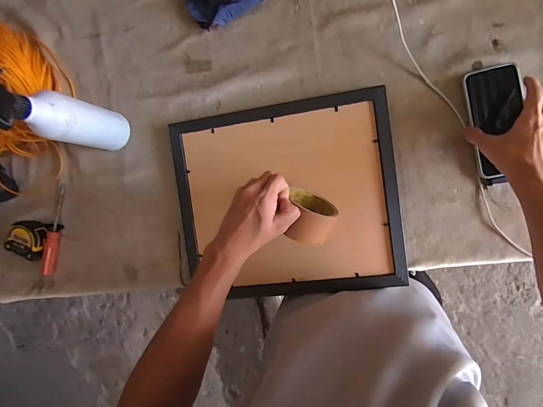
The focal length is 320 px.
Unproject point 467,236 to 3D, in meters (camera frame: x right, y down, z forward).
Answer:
(0.307, 0.052, 0.480)

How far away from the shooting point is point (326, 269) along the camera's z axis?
52.4 centimetres

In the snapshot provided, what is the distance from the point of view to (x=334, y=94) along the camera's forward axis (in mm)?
514

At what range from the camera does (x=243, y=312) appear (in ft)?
4.789

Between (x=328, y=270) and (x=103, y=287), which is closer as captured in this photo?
(x=328, y=270)

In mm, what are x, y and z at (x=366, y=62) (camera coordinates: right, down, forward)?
(152, -224, 497)

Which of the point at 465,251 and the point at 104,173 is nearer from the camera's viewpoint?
the point at 465,251

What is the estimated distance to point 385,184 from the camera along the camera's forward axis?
48.9 cm

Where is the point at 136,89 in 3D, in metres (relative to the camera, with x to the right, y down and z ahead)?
(-0.240, -0.205, 0.585)

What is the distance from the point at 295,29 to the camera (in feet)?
1.691

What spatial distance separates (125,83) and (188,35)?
0.145 meters

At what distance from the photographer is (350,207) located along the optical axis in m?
0.510

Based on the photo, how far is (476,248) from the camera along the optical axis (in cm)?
47.8

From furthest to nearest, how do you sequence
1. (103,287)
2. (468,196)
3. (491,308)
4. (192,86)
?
(491,308), (103,287), (192,86), (468,196)

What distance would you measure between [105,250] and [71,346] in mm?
1410

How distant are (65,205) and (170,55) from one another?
1.172 feet

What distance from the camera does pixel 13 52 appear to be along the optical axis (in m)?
0.557

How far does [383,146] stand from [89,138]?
455 mm

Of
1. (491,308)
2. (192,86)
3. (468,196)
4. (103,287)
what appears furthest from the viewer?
(491,308)

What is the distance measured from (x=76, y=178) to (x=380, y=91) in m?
0.578

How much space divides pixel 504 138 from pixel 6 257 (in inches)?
35.96

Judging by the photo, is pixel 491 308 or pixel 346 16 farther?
pixel 491 308

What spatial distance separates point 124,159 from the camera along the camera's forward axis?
23.67 inches
